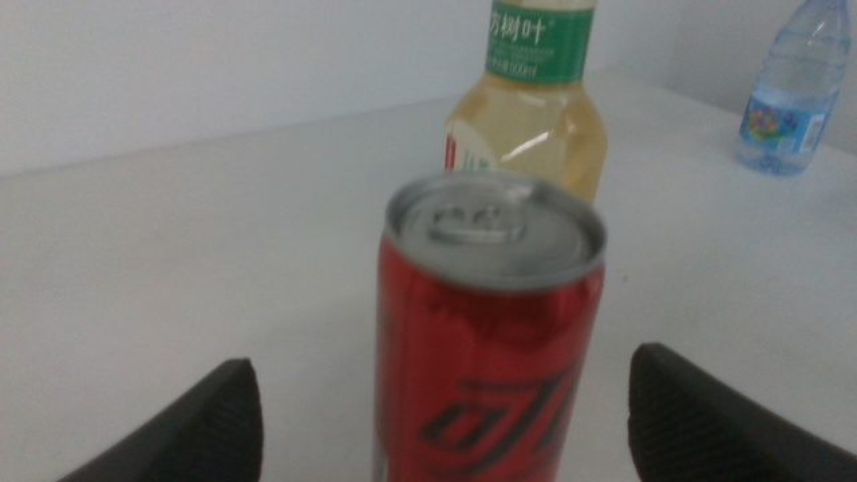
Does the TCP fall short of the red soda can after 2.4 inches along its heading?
No
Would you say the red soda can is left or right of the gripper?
Right
